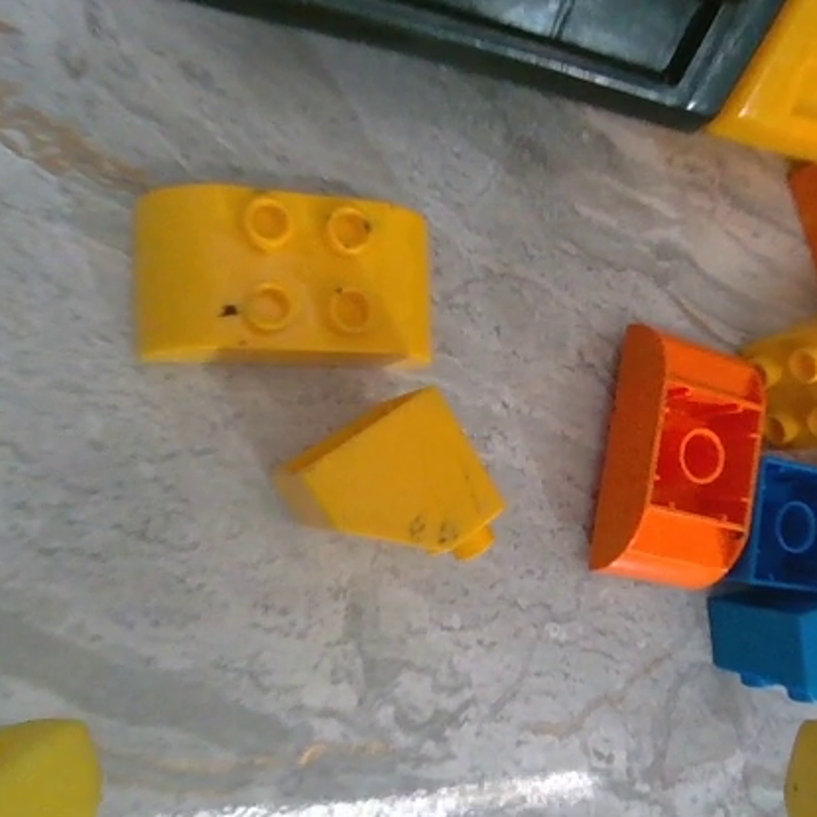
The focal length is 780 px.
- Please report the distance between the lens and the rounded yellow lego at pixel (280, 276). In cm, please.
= 15.0
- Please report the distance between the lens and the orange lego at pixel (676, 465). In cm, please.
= 18.2
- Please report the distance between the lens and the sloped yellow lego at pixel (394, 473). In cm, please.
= 14.5
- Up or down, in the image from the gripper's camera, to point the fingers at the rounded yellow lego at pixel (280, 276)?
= up
